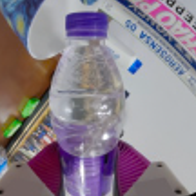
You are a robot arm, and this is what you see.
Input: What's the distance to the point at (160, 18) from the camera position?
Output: 0.266 m
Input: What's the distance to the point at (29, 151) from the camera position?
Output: 0.674 m
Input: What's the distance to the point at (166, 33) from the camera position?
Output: 0.333 m
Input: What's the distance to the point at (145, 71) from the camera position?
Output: 0.626 m
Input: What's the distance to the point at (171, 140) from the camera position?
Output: 0.666 m
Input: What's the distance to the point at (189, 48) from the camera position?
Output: 0.271 m
